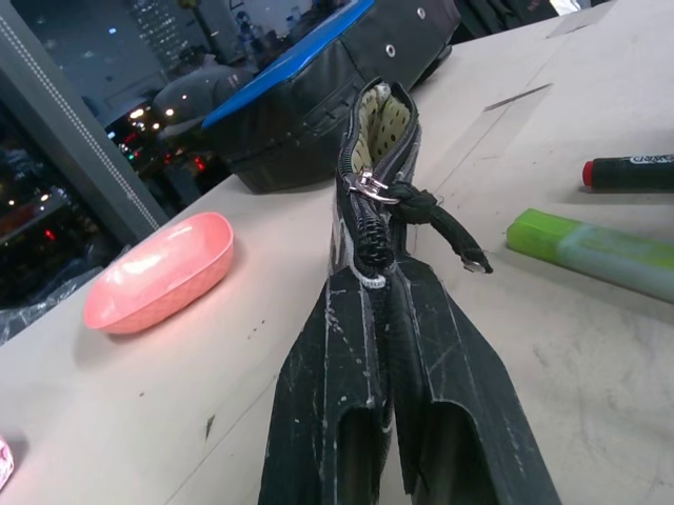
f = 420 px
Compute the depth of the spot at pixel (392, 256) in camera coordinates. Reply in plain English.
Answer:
Approximately 8.5cm.
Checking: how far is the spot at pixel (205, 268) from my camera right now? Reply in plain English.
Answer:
33.7cm.
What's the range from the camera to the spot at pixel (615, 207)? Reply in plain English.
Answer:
Its depth is about 23.2cm.
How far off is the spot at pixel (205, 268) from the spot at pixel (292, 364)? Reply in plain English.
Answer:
Approximately 28.7cm.
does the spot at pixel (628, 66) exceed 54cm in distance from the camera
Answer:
no
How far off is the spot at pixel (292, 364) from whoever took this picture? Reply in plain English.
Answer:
Around 6.8cm.
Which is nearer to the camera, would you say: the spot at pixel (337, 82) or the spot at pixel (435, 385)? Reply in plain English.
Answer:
The spot at pixel (435, 385) is in front.
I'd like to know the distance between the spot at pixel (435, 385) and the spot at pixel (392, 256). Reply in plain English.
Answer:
I'd say 3.2cm.
